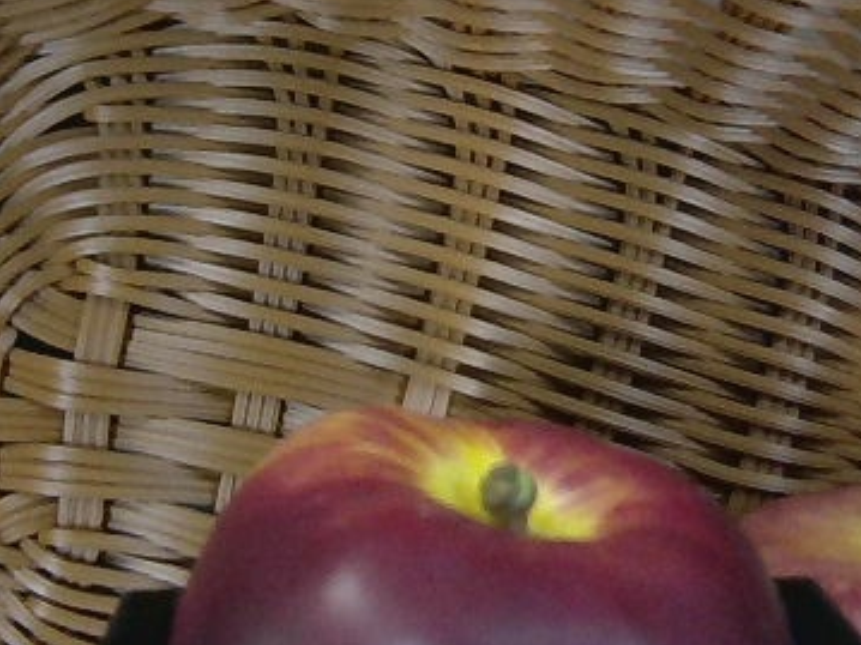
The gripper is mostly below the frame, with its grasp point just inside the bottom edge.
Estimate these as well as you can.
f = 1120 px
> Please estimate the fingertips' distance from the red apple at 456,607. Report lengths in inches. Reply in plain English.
From the fingertips, the distance to the red apple at 456,607 comes to 1.6 in.
